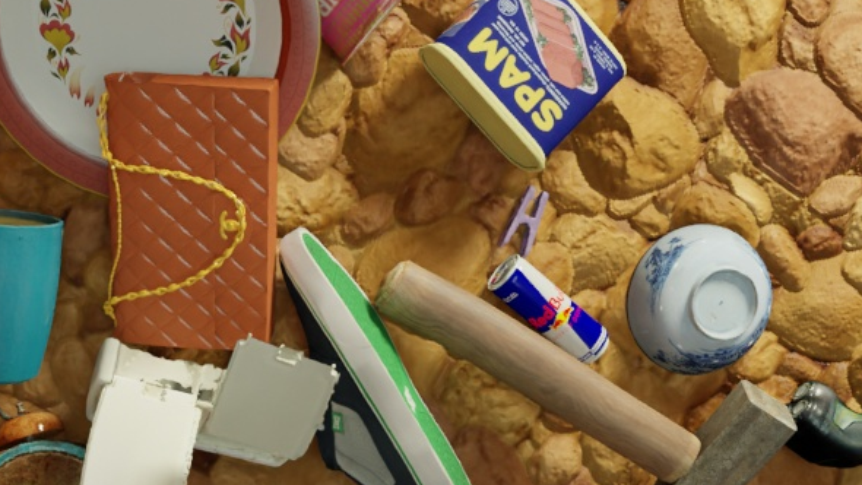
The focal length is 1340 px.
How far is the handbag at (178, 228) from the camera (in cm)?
86.3
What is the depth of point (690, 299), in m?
0.96
